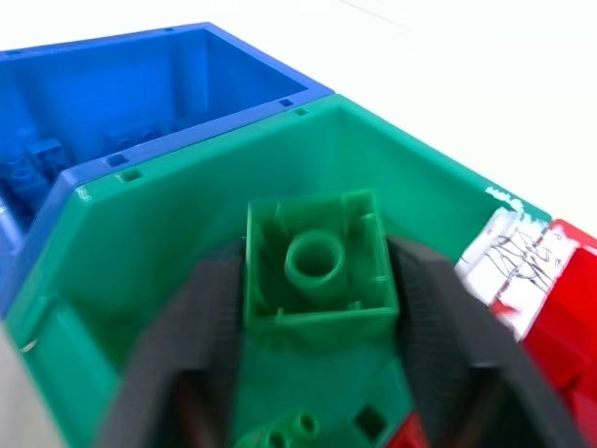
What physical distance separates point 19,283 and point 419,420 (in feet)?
0.42

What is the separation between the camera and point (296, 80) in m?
0.20

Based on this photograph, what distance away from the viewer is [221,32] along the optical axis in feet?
0.78

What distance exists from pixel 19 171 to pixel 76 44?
7.6 cm

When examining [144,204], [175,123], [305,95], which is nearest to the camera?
[144,204]

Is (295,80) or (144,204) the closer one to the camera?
(144,204)

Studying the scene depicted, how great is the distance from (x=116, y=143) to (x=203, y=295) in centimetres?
20.6

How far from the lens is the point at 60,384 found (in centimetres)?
11.2

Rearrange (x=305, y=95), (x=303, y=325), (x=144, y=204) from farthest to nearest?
(x=305, y=95)
(x=144, y=204)
(x=303, y=325)

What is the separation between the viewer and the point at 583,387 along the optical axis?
0.13m

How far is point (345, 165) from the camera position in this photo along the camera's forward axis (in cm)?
20.4

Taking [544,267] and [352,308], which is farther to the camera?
[544,267]

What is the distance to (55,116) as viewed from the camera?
0.21 metres

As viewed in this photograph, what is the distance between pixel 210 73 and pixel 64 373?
0.21 meters

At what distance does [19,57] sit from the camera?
0.18 meters

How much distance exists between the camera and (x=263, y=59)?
219 millimetres

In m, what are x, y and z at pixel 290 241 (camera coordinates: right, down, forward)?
(-0.002, 0.004, 0.094)

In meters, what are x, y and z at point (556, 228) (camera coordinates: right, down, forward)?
(0.102, 0.002, 0.149)

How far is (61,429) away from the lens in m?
0.11

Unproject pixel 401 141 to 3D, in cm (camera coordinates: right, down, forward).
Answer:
(4.8, -3.9, 17.7)

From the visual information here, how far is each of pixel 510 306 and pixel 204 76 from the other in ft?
0.76

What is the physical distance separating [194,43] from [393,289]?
0.23 metres

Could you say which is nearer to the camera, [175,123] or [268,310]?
[268,310]
